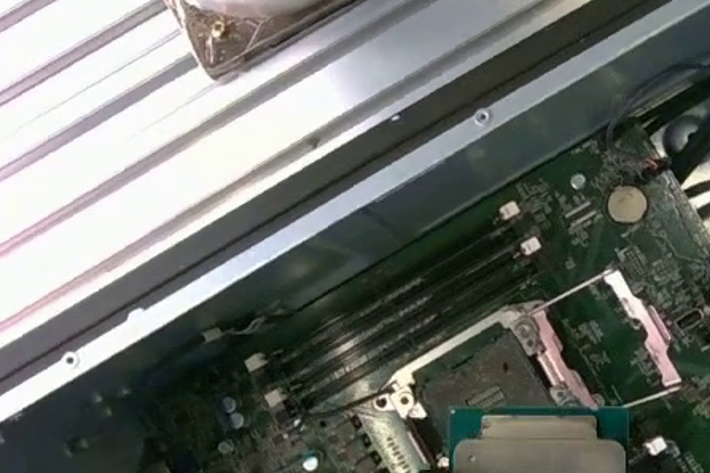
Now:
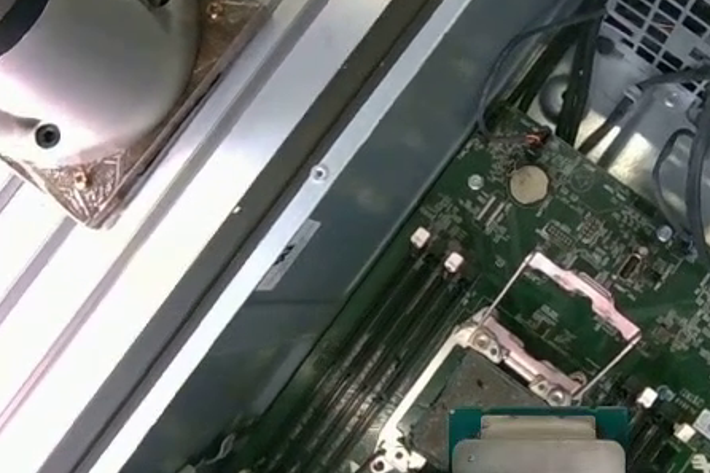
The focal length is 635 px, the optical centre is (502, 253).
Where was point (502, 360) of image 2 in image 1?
[535, 355]
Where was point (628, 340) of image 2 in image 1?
[665, 386]
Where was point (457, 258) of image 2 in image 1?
[535, 244]
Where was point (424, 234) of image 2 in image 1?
[514, 209]
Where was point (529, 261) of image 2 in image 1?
[606, 275]
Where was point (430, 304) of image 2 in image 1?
[490, 276]
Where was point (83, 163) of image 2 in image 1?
[227, 14]
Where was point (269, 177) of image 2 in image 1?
[436, 101]
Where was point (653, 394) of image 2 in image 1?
[662, 444]
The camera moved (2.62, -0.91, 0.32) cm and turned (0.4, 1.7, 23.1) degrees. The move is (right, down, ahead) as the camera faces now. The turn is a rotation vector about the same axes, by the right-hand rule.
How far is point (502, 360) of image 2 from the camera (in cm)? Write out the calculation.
In image 1: (535, 355)
Lens distortion: small
With the camera's turn undone = (535, 355) rotated by (-0.4, -1.7, -23.1) degrees = (555, 342)
Disparity in x = 555 - 502 = 53 px
Pixels from centre = 555 - 502 = 53 px
Depth = (focal length * move right - pixels from centre * move ahead) / disparity = (635 * 2.62 - 53 * 0.32) / 53 = (1663.7 - 16.96) / 53 = 1646.74 / 53 = 31.1 cm
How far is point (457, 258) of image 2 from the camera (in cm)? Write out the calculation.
In image 1: (535, 244)
Lens distortion: small
With the camera's turn undone = (535, 244) rotated by (-0.4, -1.7, -23.1) degrees = (511, 240)
Disparity in x = 511 - 457 = 54 px
Pixels from centre = 511 - 502 = 9 px
Depth = (focal length * move right - pixels from centre * move ahead) / disparity = (635 * 2.62 - 9 * 0.32) / 54 = (1663.7 - 2.88) / 54 = 1660.82 / 54 = 30.8 cm
